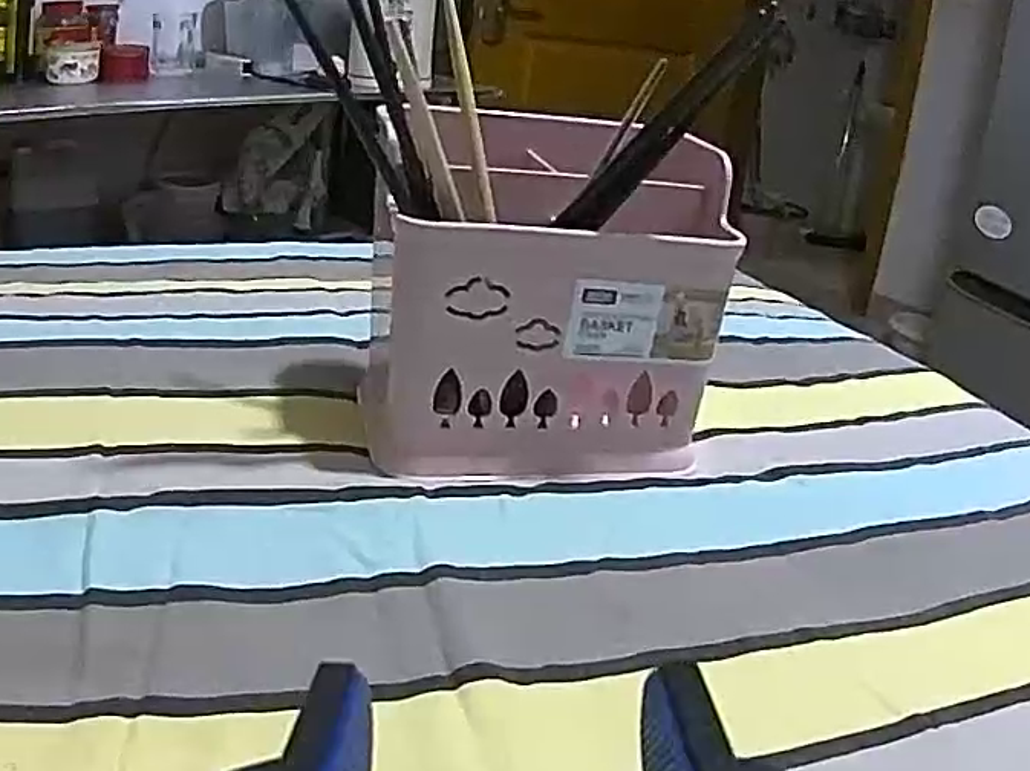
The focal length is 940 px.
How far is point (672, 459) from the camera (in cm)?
41.6
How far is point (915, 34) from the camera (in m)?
2.81
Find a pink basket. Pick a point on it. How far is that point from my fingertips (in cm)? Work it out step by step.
Where the fingertips would meet: at (499, 690), depth ≈ 13.1 cm
Pink basket: at (544, 351), depth ≈ 37.6 cm
Forward = object depth - fingertip depth = 37.6 - 13.1 = 24.5 cm
Right of the fingertips ≈ 1.7 cm
Down from the fingertips ≈ -7.3 cm
Distance = sqrt(forward^2 + right^2 + down^2) = sqrt(24.5^2 + 1.7^2 + (-7.3)^2) = 25.6 cm
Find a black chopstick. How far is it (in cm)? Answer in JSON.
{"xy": [663, 123], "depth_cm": 33.6}
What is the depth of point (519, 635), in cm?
30.0
